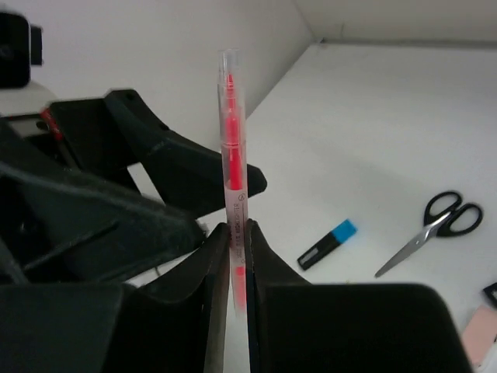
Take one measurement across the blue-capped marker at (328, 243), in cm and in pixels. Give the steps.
Real span ≈ 10.3 cm
Endpoints: (300, 265), (353, 224)
Span in the image = sqrt((353 - 300)^2 + (265 - 224)^2) = 67 px
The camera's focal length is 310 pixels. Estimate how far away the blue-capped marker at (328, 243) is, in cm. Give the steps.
Depth = focal length * real span / span in the image = 310 * 10.3 / 67 = 47.7 cm
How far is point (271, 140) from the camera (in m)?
0.710
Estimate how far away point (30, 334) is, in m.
0.030
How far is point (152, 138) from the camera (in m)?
0.193
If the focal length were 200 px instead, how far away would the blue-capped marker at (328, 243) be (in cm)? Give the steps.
Depth = focal length * real span / span in the image = 200 * 10.3 / 67 = 30.7 cm
